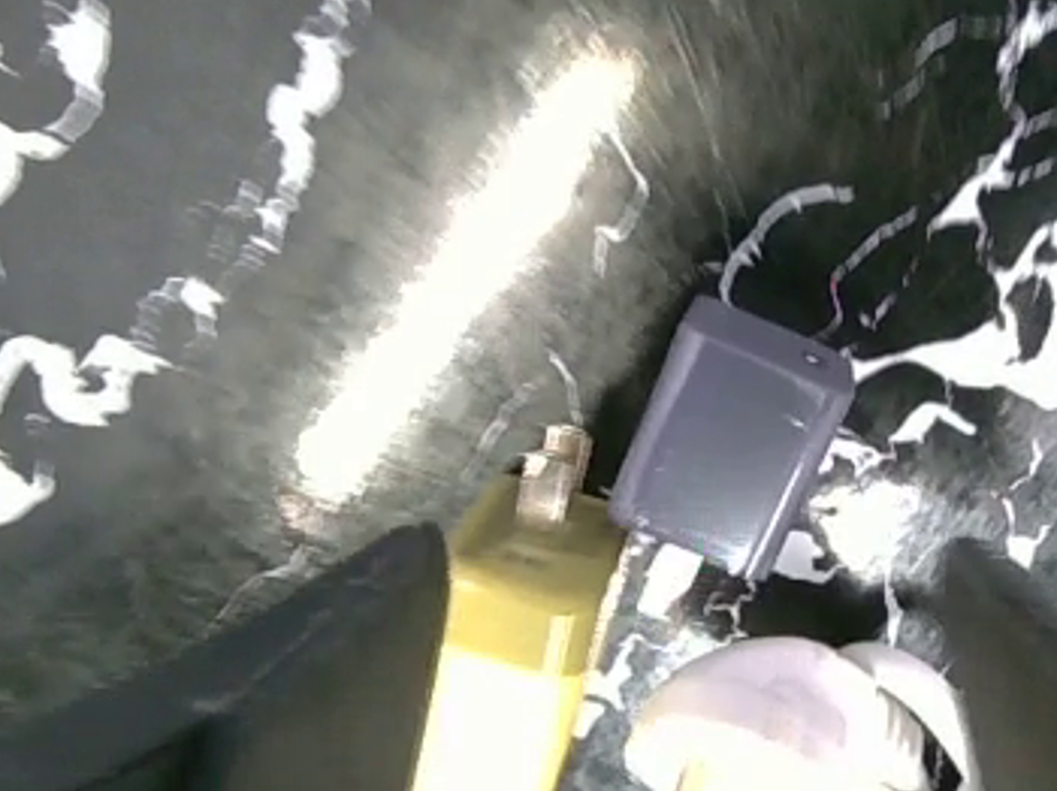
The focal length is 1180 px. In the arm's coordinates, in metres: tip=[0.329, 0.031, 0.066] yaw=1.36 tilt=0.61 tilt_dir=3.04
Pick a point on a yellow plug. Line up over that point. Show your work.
Yellow plug: at (533, 554)
Spot straight below the gripper: (710, 497)
Error right in the image ~ -0.027 m
Error up in the image ~ -0.010 m
Image right, in the arm's axes = (cos(yaw), sin(yaw)) = (cos(1.36), sin(1.36)) = (0.209, 0.978)
Image up, in the arm's axes = (-sin(yaw), cos(yaw)) = (-0.978, 0.209)
Move = error right * image right + error up * image up = -0.027 * (0.209, 0.978) + (-0.010) * (-0.978, 0.209) = (0.004, -0.028) m
New position = tip + move = (0.329, 0.031) + (0.004, -0.028) = (0.333, 0.003) m
Distance to move = sqrt(0.004**2 + (-0.028)**2) = 0.028 m
Lined up already (within 0.02 m)? 0.028 >= 0.02, so no
